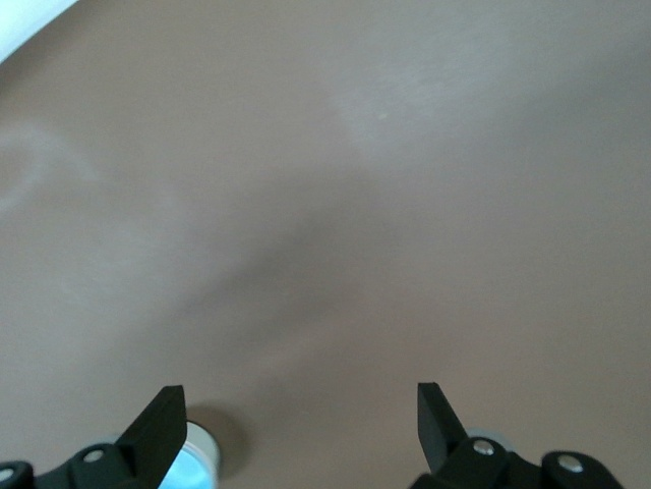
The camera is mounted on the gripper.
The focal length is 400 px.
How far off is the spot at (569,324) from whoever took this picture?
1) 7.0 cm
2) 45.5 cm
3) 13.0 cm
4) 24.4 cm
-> 2) 45.5 cm
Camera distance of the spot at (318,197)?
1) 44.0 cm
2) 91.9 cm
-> 1) 44.0 cm
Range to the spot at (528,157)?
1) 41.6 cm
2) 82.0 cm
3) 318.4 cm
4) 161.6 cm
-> 1) 41.6 cm
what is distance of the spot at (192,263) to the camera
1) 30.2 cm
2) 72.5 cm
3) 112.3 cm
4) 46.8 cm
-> 4) 46.8 cm
